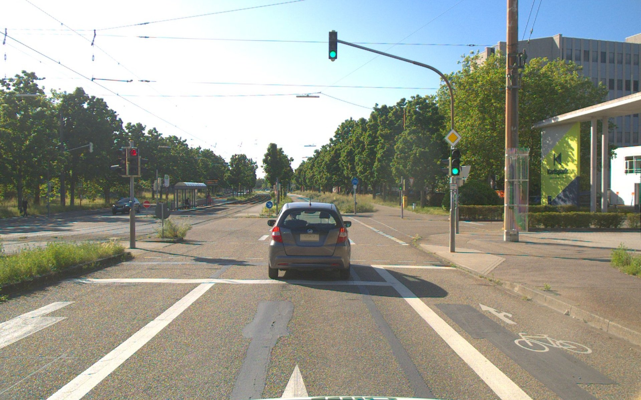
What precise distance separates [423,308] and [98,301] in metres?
4.96

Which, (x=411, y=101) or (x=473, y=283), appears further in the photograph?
(x=411, y=101)

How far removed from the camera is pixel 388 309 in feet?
25.9

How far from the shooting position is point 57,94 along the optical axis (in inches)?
2815

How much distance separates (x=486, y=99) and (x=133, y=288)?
5028 centimetres

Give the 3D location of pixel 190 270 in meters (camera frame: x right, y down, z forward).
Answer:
(-3.06, 1.58, 12.21)

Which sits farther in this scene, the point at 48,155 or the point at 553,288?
the point at 48,155

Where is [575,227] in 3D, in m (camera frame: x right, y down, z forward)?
(14.00, 1.64, 30.25)

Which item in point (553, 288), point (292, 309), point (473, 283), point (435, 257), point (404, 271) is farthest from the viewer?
point (435, 257)

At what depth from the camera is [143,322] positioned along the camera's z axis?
6.92 m

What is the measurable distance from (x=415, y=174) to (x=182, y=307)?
47.3 m

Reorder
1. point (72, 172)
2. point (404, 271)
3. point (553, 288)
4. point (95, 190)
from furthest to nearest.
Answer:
point (95, 190) → point (72, 172) → point (404, 271) → point (553, 288)

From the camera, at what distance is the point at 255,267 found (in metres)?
12.6

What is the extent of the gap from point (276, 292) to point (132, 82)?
1329 cm

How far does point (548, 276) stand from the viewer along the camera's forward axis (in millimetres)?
10983

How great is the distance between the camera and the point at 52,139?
5441cm

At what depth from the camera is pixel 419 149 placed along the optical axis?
164 feet

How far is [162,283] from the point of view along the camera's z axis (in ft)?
33.2

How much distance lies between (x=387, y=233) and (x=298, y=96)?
1414 cm

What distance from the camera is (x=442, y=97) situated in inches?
2308

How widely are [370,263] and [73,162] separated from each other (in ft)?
199

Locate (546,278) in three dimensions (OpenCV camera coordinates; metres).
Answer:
(4.32, 1.53, 10.58)

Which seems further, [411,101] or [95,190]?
[95,190]
